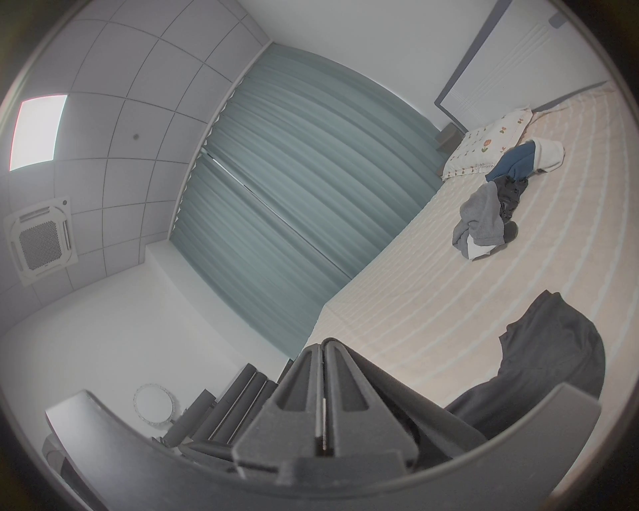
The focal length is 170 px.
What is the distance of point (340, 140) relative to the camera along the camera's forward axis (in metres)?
1.429

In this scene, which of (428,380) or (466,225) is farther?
(466,225)

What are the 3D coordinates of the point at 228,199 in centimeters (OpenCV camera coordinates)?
(-109.3, -68.5, 188.8)

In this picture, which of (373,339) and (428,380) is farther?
(373,339)

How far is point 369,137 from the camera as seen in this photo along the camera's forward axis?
1.361m

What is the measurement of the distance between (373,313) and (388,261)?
44.1 centimetres

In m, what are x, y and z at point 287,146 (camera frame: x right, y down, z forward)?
(-0.321, -1.109, 1.561)

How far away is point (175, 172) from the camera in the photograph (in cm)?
172.3

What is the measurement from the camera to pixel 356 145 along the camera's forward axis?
1.408 metres

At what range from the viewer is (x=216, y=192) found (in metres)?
1.909

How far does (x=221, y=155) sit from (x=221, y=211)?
0.700 metres

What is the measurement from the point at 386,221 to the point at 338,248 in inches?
21.11

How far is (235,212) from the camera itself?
1.912m

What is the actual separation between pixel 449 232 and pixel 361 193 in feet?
3.409

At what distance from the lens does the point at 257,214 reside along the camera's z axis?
184.8 cm

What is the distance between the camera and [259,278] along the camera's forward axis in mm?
2091

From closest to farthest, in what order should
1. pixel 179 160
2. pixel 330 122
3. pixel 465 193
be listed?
pixel 465 193 < pixel 330 122 < pixel 179 160

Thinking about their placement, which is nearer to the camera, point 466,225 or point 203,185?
point 466,225

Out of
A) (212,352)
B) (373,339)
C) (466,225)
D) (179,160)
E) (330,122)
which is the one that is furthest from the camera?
(212,352)

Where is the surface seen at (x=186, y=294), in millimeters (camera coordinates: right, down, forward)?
(-1906, 551, 2074)

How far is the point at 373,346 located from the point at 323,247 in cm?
129.3

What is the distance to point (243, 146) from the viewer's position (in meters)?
1.665

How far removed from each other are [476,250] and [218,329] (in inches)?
105.80
